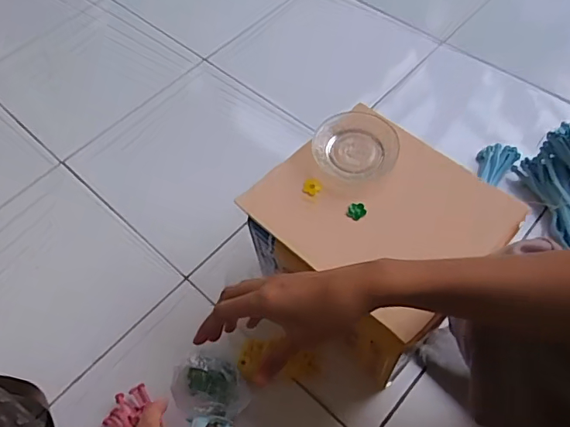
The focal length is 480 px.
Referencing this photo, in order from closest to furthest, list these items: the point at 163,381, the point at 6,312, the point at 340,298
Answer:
1. the point at 340,298
2. the point at 163,381
3. the point at 6,312

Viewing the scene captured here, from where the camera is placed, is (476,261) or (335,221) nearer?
(476,261)

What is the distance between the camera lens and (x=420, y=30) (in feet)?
5.561

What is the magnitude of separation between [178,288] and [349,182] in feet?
1.251

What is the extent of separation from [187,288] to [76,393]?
225mm

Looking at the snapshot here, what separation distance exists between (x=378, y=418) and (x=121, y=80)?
3.404ft

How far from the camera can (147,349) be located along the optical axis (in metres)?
0.781

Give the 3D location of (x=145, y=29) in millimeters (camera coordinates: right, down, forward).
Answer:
(-342, -454, 1185)

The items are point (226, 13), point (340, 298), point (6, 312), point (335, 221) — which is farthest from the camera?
point (226, 13)

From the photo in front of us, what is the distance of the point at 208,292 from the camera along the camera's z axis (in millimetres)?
821

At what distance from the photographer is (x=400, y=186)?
0.601 m

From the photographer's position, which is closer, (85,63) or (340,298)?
(340,298)

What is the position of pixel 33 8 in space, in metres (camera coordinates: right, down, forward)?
(-0.675, -0.553, 1.302)

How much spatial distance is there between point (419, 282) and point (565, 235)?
0.565 meters

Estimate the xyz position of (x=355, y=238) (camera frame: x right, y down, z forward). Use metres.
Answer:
(0.088, 0.031, 0.584)

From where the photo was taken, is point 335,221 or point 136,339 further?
point 136,339

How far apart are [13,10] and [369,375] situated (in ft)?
4.260

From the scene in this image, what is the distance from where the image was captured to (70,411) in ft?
2.374

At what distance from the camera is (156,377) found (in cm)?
76.9

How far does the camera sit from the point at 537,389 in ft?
1.192

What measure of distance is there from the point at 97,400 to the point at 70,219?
1.146 ft

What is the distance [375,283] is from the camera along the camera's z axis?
33.4 cm

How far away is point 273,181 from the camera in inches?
24.03
